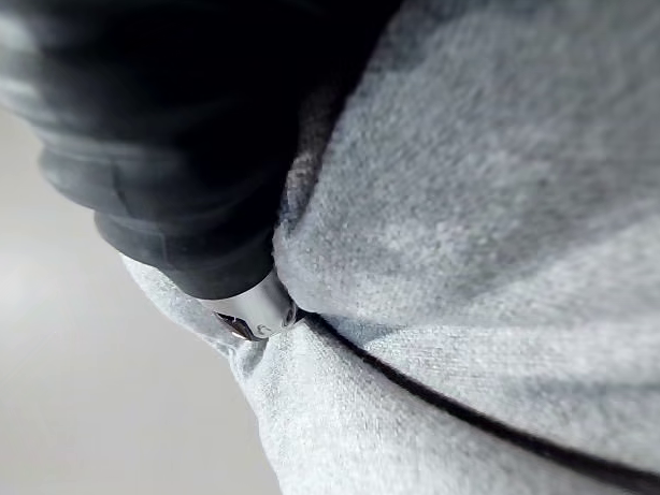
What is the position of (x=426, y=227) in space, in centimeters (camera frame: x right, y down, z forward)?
(1.3, -0.3, 4.4)

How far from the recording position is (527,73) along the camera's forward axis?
3.1 cm

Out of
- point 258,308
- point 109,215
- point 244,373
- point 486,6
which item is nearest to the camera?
point 486,6

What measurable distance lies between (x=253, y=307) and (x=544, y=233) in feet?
0.227

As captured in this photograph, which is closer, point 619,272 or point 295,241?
point 619,272

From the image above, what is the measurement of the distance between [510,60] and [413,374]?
48 mm

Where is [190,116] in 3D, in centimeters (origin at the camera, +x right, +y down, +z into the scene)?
(-1.8, -1.7, 4.2)

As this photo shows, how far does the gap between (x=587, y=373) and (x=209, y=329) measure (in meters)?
0.105

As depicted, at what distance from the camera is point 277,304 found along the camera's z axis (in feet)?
0.292

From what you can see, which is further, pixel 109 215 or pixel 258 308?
pixel 258 308

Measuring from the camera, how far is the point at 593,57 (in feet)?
0.094

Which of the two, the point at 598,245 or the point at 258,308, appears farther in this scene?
the point at 258,308

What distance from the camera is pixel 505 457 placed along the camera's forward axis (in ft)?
0.134

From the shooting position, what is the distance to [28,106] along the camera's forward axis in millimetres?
40

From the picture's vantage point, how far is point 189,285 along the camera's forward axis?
2.75 inches

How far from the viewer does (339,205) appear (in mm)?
52

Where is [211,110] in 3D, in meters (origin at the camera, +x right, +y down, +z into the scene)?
(-0.015, -0.018, 0.043)

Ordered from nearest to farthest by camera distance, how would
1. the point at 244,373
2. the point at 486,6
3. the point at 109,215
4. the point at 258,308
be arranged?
1. the point at 486,6
2. the point at 109,215
3. the point at 258,308
4. the point at 244,373

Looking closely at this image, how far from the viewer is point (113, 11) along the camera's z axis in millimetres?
34

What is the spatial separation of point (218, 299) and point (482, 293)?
0.059m

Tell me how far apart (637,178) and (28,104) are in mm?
68

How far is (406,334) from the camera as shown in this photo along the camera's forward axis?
0.058 metres

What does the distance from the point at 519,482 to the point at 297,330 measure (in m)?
0.068
